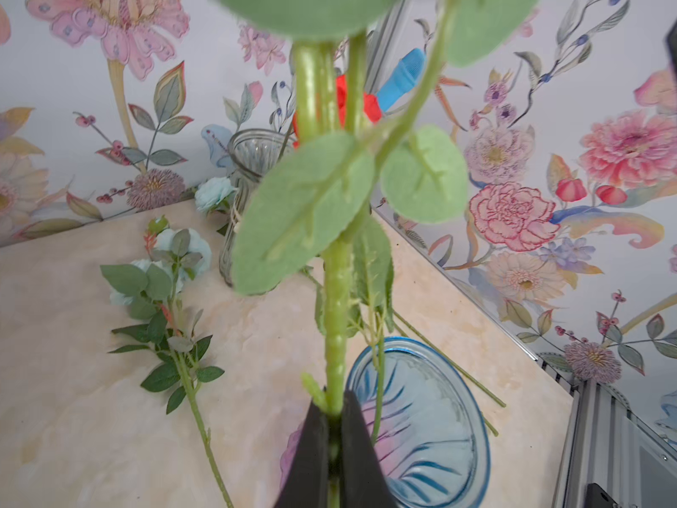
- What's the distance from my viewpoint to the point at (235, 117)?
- 49.5 cm
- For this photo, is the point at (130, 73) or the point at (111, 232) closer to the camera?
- the point at (130, 73)
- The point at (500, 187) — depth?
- 57.6 cm
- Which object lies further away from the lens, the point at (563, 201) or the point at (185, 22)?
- the point at (563, 201)
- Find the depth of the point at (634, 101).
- 41.9 cm
